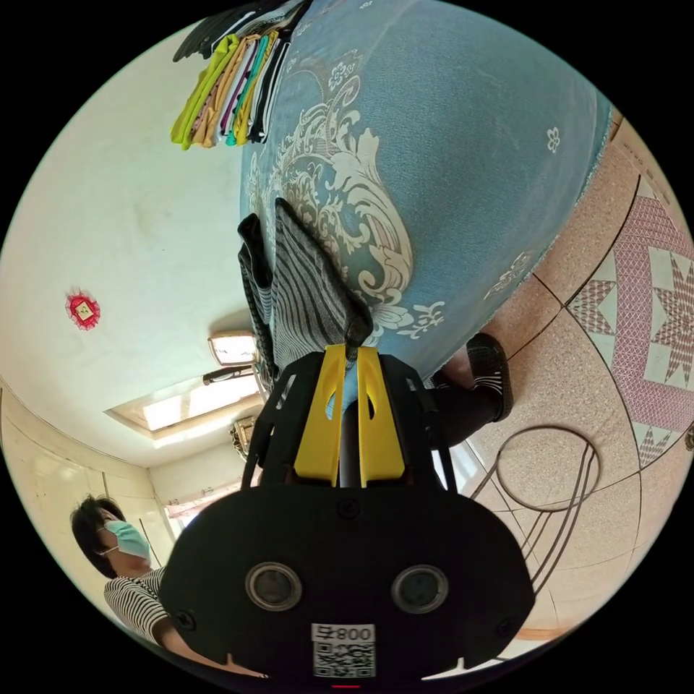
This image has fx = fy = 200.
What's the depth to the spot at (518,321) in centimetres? 47.4 centimetres
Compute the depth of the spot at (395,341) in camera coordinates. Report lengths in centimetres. 21.5 centimetres
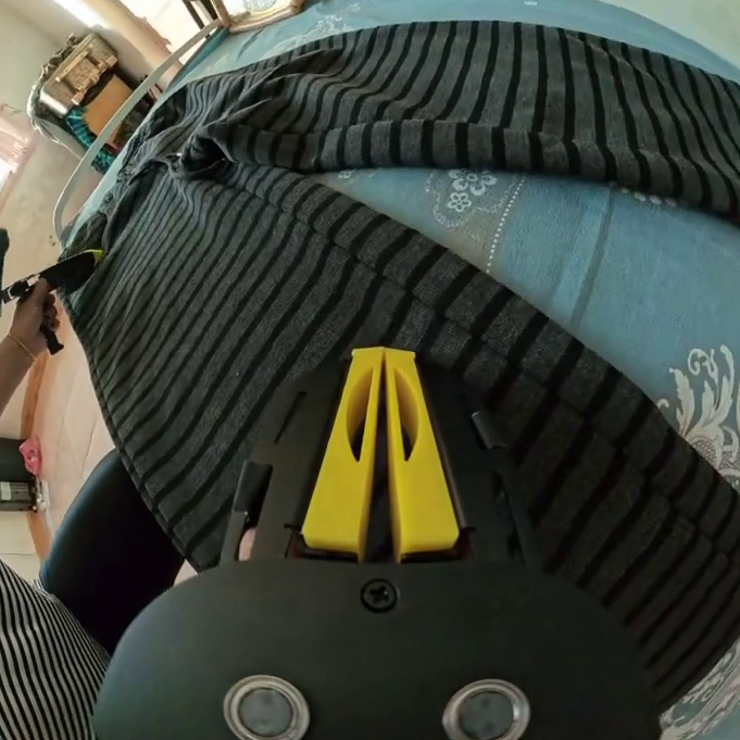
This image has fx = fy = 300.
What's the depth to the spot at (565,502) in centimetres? 13.0 centimetres
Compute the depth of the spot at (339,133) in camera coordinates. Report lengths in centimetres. 23.5 centimetres
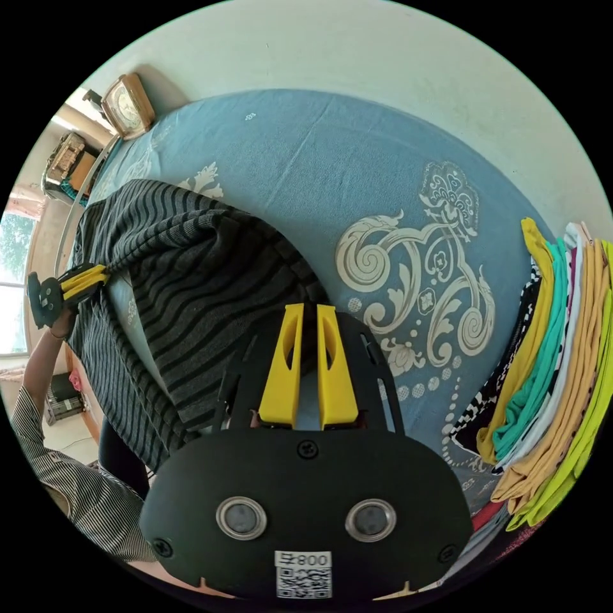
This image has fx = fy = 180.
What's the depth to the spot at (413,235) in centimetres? 18.7 centimetres
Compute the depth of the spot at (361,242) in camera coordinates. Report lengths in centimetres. 19.6 centimetres
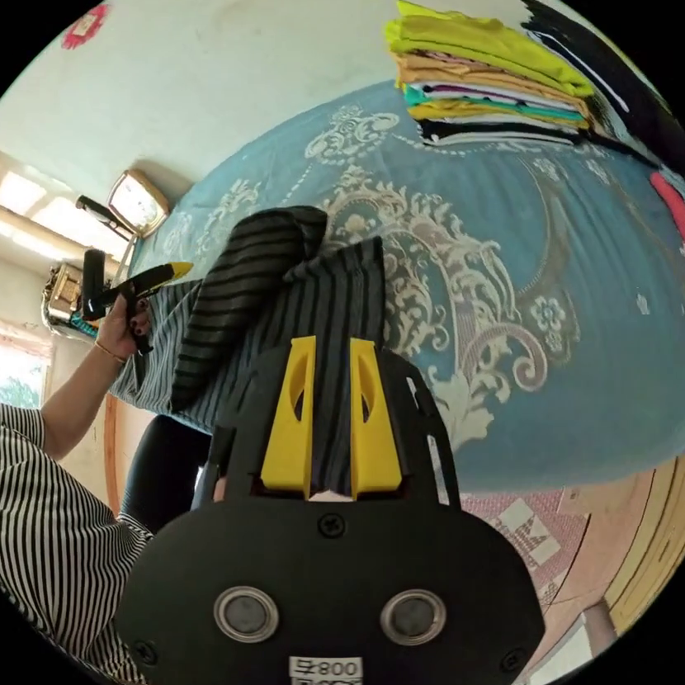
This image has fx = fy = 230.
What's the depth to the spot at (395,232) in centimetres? 29.2 centimetres
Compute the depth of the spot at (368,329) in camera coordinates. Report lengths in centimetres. 25.5 centimetres
